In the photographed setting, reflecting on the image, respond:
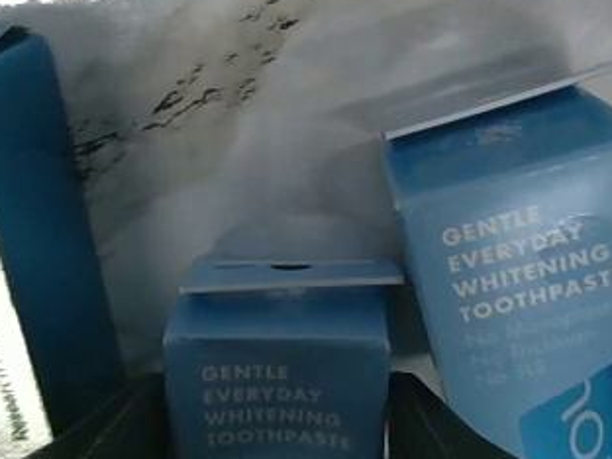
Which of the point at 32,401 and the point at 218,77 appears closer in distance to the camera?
the point at 32,401

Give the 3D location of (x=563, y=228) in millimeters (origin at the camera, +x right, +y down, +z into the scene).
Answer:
(38, 0, 113)

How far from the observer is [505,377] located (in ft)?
0.401

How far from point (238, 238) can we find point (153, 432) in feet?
0.136

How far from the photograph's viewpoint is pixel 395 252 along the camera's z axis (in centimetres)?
15.0

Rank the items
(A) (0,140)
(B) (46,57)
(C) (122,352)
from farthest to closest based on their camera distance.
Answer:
1. (C) (122,352)
2. (B) (46,57)
3. (A) (0,140)

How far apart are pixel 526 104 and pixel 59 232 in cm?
7.8

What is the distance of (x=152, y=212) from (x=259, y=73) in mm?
34

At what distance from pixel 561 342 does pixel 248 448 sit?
5.5 cm

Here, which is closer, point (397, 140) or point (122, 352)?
point (397, 140)

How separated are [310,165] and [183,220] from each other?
0.027m

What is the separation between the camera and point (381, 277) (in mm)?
132

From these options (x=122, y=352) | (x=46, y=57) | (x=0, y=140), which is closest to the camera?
(x=0, y=140)

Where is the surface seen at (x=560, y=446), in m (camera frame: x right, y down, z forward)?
(0.046, 0.039, 0.135)

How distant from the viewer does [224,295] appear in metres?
0.130

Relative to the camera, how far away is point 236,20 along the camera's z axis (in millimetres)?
134

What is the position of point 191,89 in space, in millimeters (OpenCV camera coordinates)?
(-20, -25, 139)

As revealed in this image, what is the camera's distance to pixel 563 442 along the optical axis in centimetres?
13.6

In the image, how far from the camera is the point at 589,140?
0.359ft

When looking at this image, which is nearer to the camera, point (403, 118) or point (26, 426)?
point (26, 426)

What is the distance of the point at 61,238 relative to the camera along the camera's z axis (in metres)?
0.131

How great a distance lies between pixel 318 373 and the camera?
0.123 m
